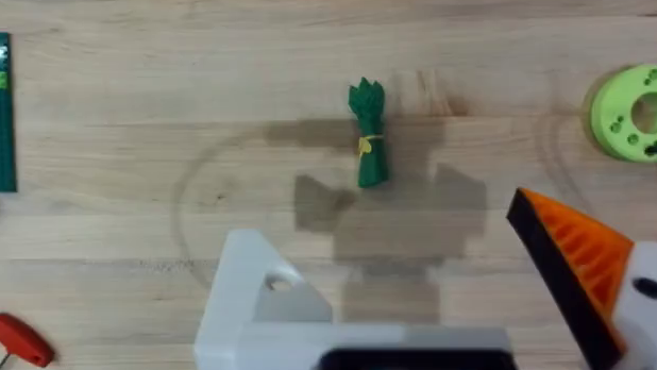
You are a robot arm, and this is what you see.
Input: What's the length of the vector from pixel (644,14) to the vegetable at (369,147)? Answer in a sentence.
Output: In the real scene, pixel (644,14) and the vegetable at (369,147) are separated by 29.2 centimeters, point to point.
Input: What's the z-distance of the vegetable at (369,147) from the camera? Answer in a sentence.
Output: In this image, the depth of the vegetable at (369,147) is roughly 36.3 centimeters.
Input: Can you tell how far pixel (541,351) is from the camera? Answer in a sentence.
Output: Along the camera's viewing axis, pixel (541,351) is 39.4 centimeters out.
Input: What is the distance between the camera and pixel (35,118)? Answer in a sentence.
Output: The camera sees pixel (35,118) at a depth of 39.8 centimeters.
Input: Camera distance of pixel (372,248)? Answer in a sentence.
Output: The camera is separated from pixel (372,248) by 39.2 centimeters.
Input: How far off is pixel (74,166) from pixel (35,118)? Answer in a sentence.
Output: In the real scene, pixel (35,118) and pixel (74,166) are separated by 6.3 centimeters, point to point.
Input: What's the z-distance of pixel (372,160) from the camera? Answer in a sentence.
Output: Relative to the camera, pixel (372,160) sits at a depth of 36.4 centimeters.
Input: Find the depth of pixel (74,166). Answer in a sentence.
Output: The camera sees pixel (74,166) at a depth of 39.9 centimeters.
